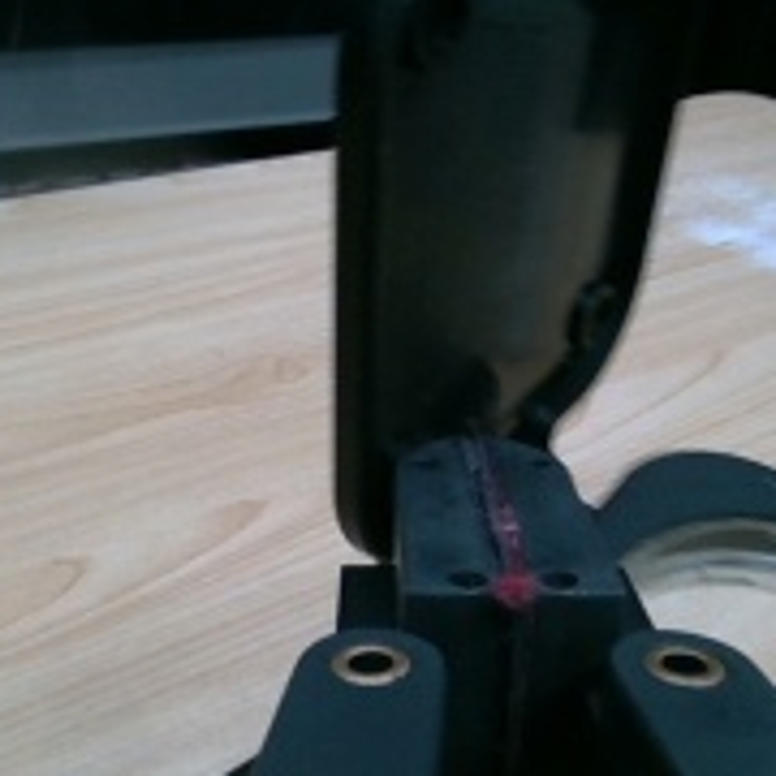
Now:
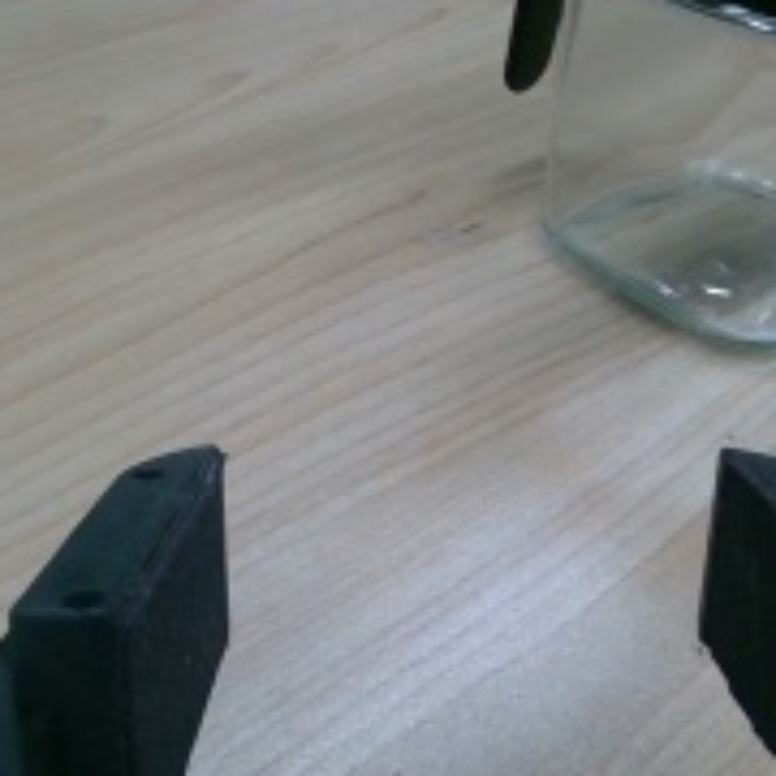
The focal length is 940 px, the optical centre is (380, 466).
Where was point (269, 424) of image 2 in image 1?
out of view
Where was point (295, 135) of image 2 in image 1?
[301, 628]
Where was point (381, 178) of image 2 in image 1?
hidden
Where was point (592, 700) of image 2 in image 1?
out of view
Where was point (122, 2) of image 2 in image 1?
[151, 363]
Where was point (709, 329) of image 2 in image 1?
out of view
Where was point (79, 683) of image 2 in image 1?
on the gripper
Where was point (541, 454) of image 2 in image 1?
out of view
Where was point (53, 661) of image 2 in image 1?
on the gripper
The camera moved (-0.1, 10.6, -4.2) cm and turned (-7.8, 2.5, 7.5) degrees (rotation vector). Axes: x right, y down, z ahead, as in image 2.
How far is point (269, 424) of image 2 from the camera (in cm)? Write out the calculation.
Match in image 1: out of view, so can't triangulate
Depth ≈ 18.4 cm
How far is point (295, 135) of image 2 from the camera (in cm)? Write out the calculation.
Match in image 1: (301, 628)
Lens distortion: small
Corrected for the turn = (301, 628) rotated by (7.8, -2.5, -7.5) degrees = (274, 511)
Shift in y = 511 - 135 = 376 px
Pixels from centre = 511 - 466 = 45 px
Depth = (focal length × move down - pixels from centre × move ahead) / shift = (940 × 10.6 - 45 × (-4.2)) / 376 = (9964 - (-189)) / 376 = 10153 / 376 = 27.0 cm
